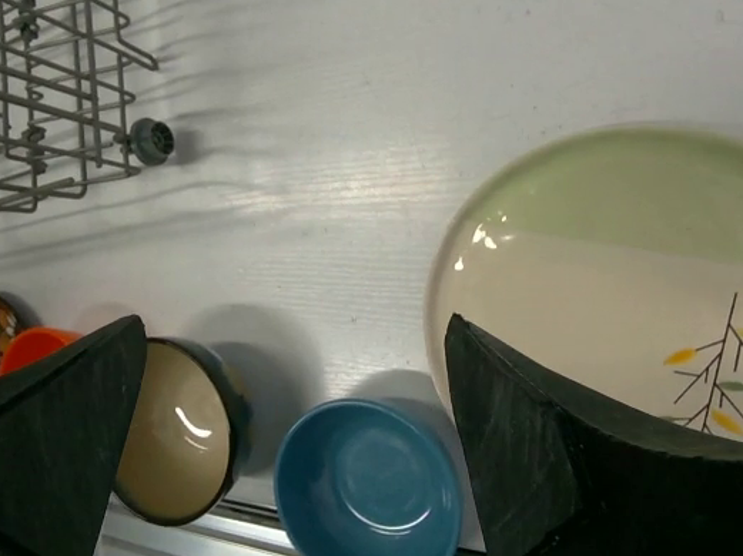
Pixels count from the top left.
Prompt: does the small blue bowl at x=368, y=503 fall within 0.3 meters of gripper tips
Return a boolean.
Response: true

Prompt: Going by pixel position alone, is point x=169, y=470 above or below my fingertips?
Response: below

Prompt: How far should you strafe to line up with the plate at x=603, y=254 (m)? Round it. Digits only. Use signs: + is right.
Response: 0.16

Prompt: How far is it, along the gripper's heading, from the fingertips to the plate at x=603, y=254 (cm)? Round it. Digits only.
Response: 12

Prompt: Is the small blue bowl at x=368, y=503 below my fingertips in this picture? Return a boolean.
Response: true

